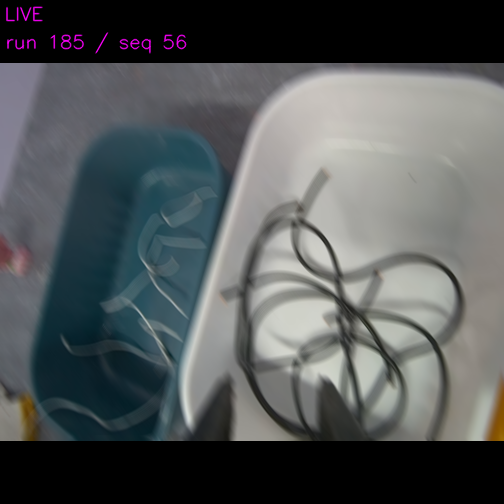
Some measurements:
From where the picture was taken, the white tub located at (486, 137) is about 153 mm away.
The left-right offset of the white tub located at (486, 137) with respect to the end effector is 124 mm to the right.
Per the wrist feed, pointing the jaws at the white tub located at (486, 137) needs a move up.
